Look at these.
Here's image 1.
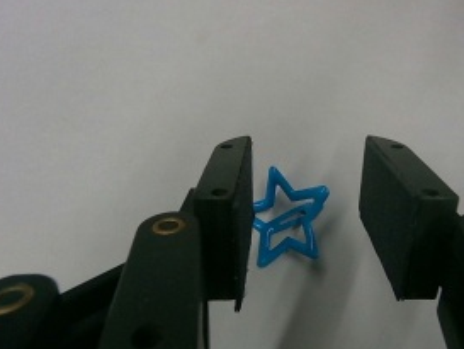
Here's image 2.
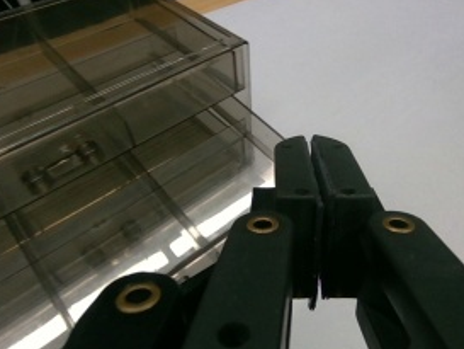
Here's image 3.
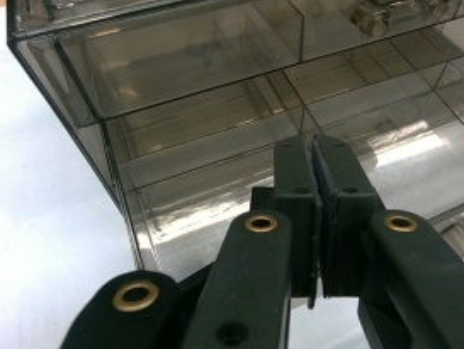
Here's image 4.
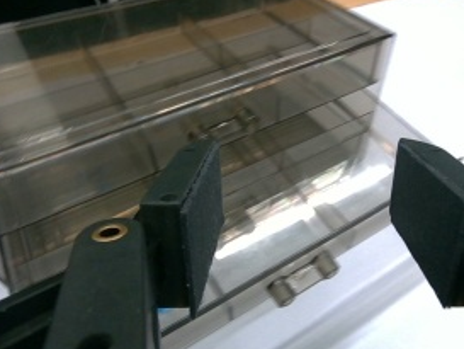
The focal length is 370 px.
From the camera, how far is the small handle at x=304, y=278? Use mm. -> 168 mm
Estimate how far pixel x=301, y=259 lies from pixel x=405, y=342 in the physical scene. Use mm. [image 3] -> 29 mm
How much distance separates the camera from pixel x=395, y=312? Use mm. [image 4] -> 200 mm
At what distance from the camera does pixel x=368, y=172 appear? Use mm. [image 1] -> 95 mm
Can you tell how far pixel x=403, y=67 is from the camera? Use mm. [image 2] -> 369 mm
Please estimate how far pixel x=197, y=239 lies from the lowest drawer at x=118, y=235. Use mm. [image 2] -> 52 mm
